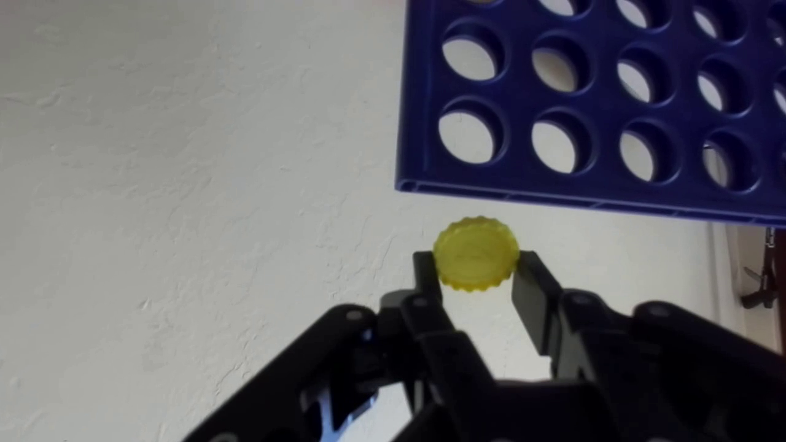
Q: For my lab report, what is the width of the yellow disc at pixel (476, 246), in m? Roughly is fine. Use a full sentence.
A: The width across the yellow disc at pixel (476, 246) works out to 0.03m.
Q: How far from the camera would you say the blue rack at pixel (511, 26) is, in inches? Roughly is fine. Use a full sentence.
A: The blue rack at pixel (511, 26) appears at a camera distance of 7in.
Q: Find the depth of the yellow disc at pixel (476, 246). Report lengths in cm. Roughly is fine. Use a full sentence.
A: Relative to the camera, the yellow disc at pixel (476, 246) sits at a depth of 16cm.
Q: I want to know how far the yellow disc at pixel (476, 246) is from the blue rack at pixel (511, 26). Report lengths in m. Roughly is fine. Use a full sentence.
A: From the yellow disc at pixel (476, 246) to the blue rack at pixel (511, 26) it is 0.08m.
